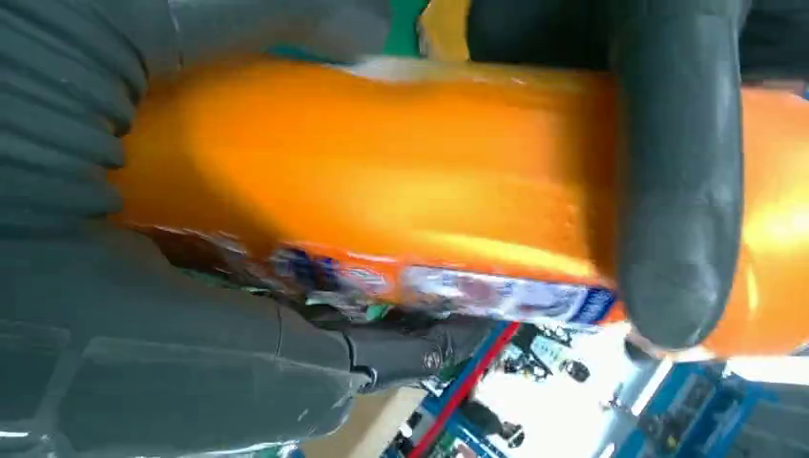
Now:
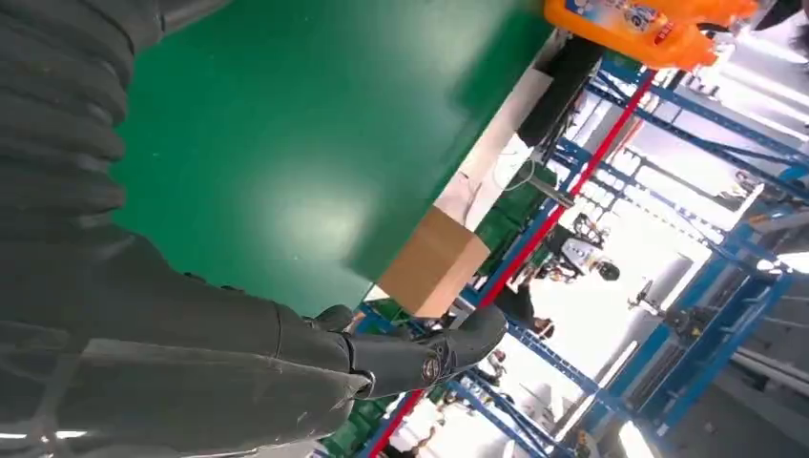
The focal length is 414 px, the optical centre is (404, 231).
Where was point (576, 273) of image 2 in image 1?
[546, 372]
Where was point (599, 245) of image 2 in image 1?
[567, 344]
